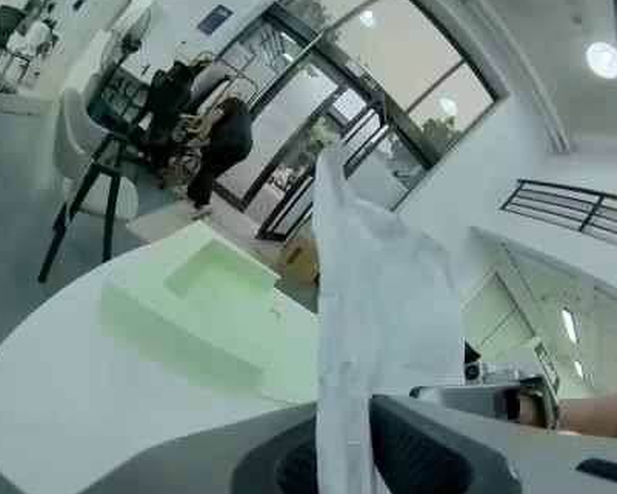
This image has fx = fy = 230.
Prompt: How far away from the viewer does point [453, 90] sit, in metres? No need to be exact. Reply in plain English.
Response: Around 3.0m.

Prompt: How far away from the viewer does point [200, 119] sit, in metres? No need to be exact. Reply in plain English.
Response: Around 2.5m.

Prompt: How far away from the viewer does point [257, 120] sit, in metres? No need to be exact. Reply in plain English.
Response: Around 3.2m.

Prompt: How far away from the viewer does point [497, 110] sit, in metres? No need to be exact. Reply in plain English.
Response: Around 2.8m.

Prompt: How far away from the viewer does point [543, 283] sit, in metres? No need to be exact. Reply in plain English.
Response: Around 2.7m.

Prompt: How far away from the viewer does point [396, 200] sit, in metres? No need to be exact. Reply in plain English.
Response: Around 3.5m.

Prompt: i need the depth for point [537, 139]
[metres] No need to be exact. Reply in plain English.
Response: 2.8m.

